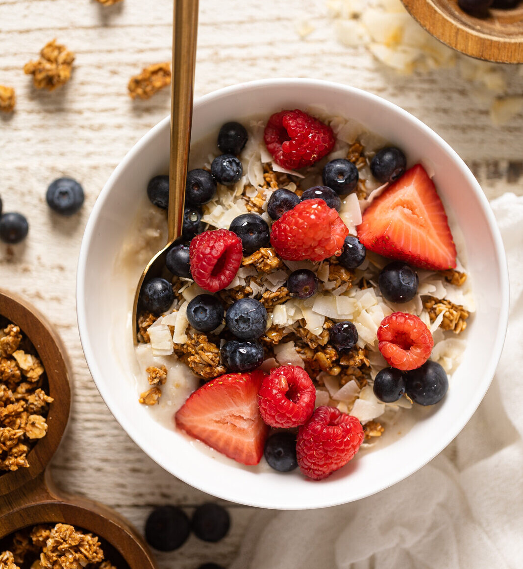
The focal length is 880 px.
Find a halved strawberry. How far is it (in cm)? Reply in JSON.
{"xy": [410, 223], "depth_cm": 29.8}
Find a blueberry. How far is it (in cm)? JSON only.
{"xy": [427, 383], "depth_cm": 29.8}
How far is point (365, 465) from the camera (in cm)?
31.0
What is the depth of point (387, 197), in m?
0.31
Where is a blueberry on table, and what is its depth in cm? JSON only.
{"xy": [167, 528], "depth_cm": 33.8}
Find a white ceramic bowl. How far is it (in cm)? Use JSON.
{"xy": [114, 311], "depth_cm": 31.3}
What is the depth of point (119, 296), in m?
0.32
